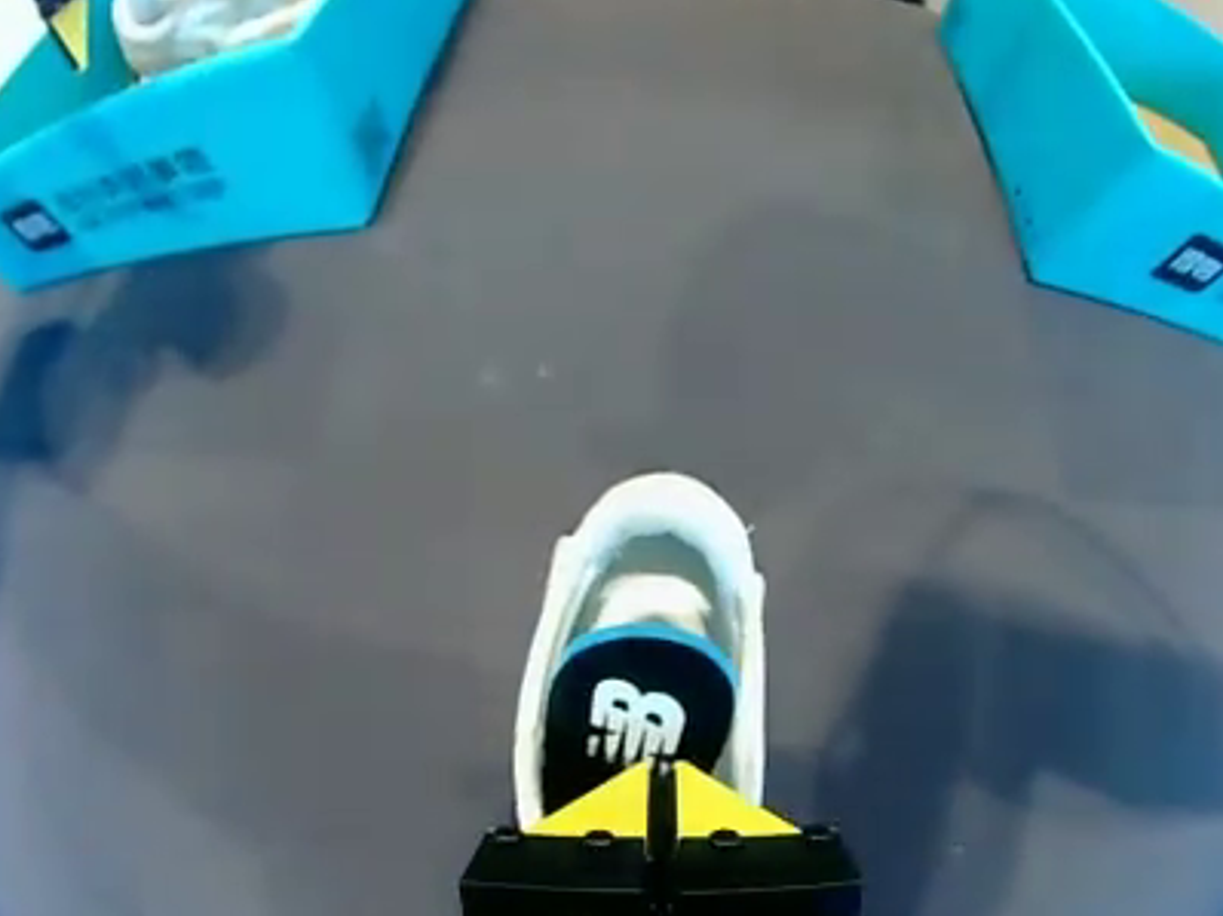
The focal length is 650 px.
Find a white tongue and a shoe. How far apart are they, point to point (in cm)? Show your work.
White tongue: pixel (672, 601), depth ≈ 17.4 cm
Shoe: pixel (645, 657), depth ≈ 16.1 cm
Difference in the image plane ≈ 1.5 cm
Depth difference = 17.4 - 16.1 = 1.3 cm
Distance = √(difference in the image plane² + depth difference²) = √(1.5² + 1.3²) = 2.0 cm
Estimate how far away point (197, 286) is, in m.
0.305
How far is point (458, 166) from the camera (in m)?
0.333
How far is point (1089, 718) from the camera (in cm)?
28.9
